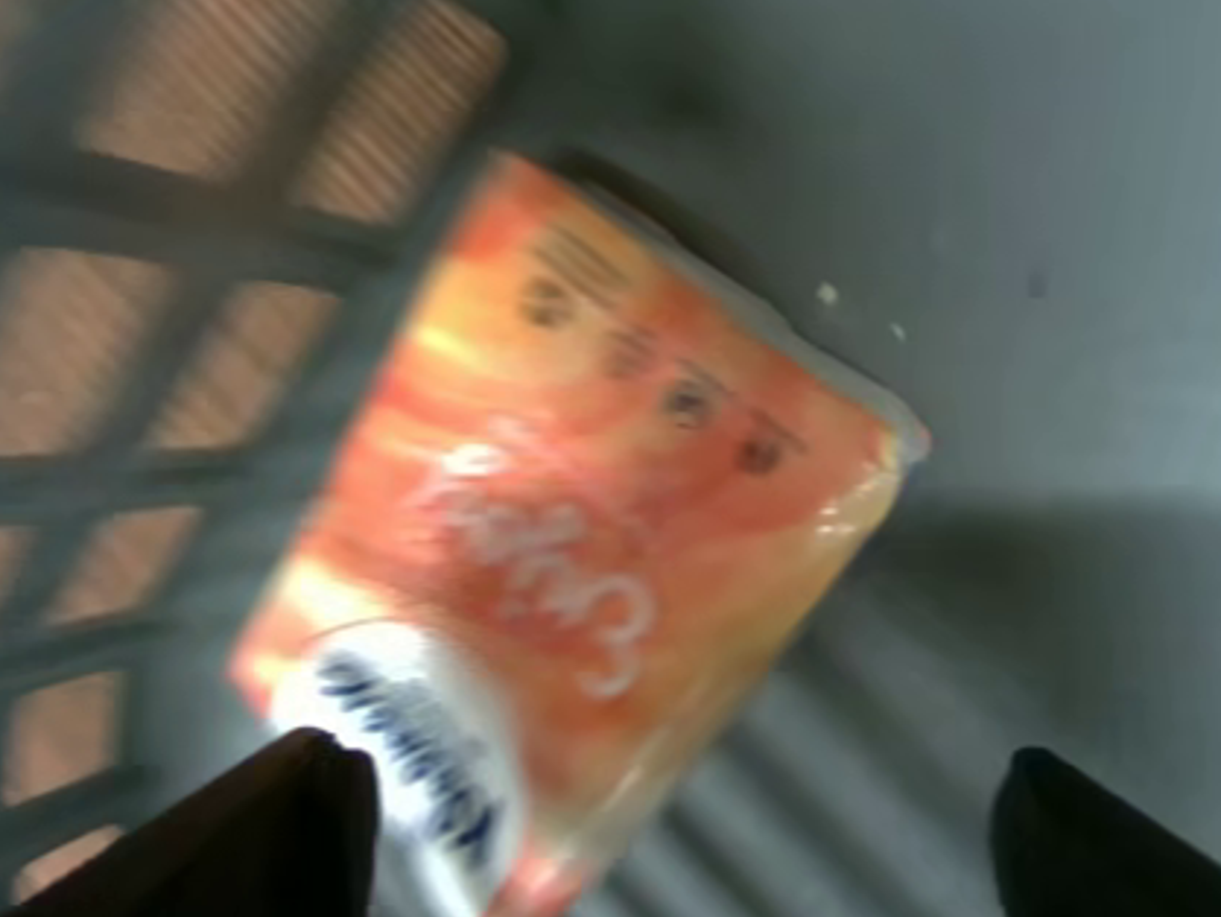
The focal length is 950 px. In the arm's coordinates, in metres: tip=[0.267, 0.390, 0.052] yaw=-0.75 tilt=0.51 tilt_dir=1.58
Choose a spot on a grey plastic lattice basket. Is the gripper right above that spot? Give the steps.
Grey plastic lattice basket: at (4, 188)
Going straight down, the gripper lands at: (675, 781)
Gap right in the image ≈ -0.046 m
Gap up in the image ≈ 0.055 m
Image right, in the arm's axes = (cos(yaw), sin(yaw)) = (cos(-0.75), sin(-0.75)) = (0.732, -0.682)
Image up, in the arm's axes = (-sin(yaw), cos(yaw)) = (0.682, 0.732)
Move = gap right · image right + gap up · image up = -0.046 · (0.732, -0.682) + 0.055 · (0.682, 0.732) = (0.004, 0.072) m
Goal = tip + move = (0.267, 0.390) + (0.004, 0.072) = (0.271, 0.462) m
Length of the move = √(0.004² + 0.072²) = 0.072 m
Lined up (within 0.02 m)? 0.072 ≥ 0.02, so no
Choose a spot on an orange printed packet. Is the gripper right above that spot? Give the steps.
Orange printed packet: at (588, 556)
Going straight down, the gripper lands at: (675, 781)
Gap right in the image ≈ -0.009 m
Gap up in the image ≈ 0.023 m
Image right, in the arm's axes = (cos(yaw), sin(yaw)) = (cos(-0.75), sin(-0.75)) = (0.732, -0.682)
Image up, in the arm's axes = (-sin(yaw), cos(yaw)) = (0.682, 0.732)
Move = gap right · image right + gap up · image up = -0.009 · (0.732, -0.682) + 0.023 · (0.682, 0.732) = (0.009, 0.023) m
Goal = tip + move = (0.267, 0.390) + (0.009, 0.023) = (0.276, 0.413) m
Length of the move = √(0.009² + 0.023²) = 0.025 m
Lined up (within 0.02 m)? 0.025 ≥ 0.02, so no
